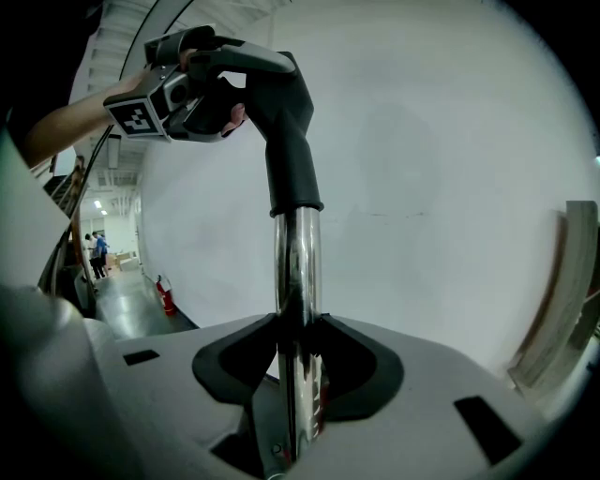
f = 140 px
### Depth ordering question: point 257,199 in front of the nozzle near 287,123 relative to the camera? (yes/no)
no

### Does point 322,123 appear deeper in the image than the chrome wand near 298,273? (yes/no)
yes

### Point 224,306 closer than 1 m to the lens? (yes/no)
yes

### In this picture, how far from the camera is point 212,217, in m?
0.614

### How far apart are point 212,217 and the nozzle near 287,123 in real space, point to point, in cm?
65.4

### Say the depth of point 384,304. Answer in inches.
14.0

